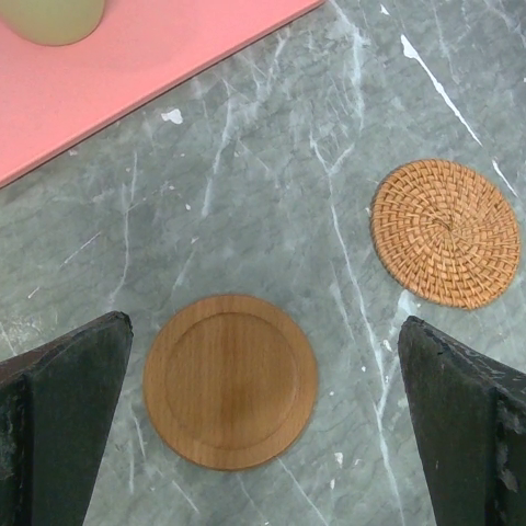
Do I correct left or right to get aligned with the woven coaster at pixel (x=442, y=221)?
right
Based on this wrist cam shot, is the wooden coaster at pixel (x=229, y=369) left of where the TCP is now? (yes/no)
Yes.
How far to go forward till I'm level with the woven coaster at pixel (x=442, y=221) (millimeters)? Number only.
128
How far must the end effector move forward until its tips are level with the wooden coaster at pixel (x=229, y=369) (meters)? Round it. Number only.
0.03
